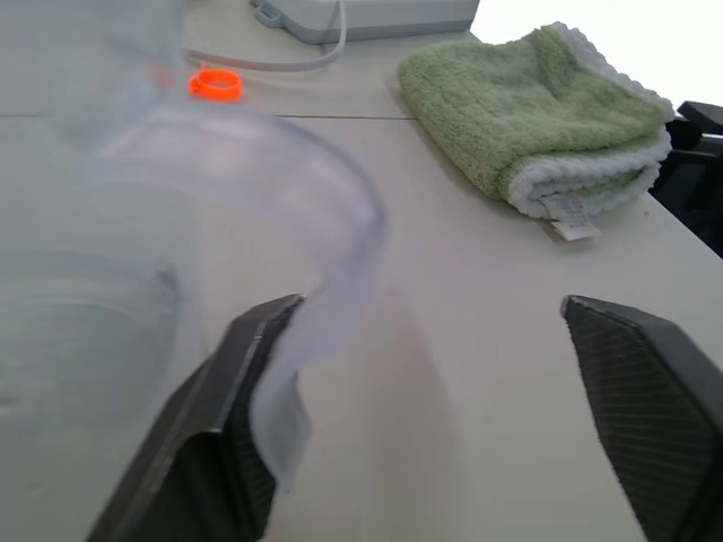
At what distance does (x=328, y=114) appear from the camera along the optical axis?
246 mm

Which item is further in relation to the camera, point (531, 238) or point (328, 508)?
point (531, 238)

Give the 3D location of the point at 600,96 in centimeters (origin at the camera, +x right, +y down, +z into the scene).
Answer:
(13.7, -9.8, 25.0)

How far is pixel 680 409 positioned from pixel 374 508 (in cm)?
7.1

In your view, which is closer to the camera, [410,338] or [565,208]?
[410,338]

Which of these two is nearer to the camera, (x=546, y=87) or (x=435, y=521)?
(x=435, y=521)

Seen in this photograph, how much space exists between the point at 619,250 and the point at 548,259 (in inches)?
2.02

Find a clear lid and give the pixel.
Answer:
(269, 169)

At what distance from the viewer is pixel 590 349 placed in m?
0.086

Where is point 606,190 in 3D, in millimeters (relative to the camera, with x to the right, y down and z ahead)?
(132, -43, 235)

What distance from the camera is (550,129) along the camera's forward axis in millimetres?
227

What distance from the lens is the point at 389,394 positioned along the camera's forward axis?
0.134m

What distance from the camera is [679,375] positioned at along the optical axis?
0.063 m

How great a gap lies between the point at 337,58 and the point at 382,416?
25.1cm

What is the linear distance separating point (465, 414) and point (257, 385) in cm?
9.0

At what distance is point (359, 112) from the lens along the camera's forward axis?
25.8 cm

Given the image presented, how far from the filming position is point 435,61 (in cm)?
26.5

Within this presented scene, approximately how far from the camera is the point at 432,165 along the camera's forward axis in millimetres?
237
